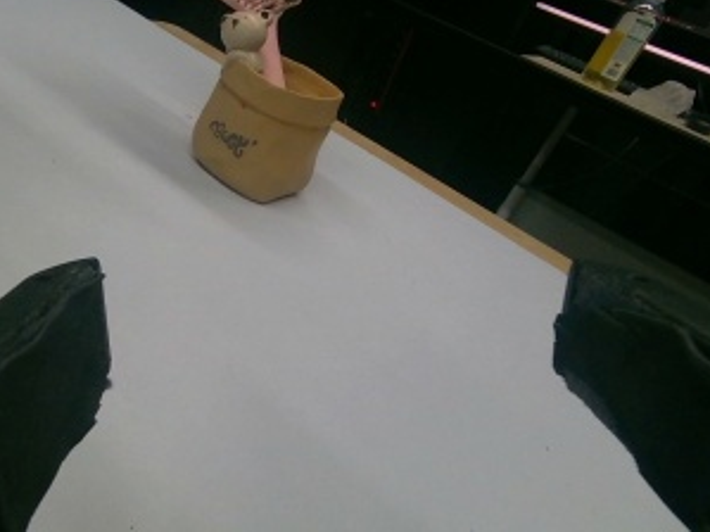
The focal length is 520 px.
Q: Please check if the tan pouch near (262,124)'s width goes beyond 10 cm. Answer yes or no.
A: no
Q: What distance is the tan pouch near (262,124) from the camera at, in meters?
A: Maybe 0.310 m.
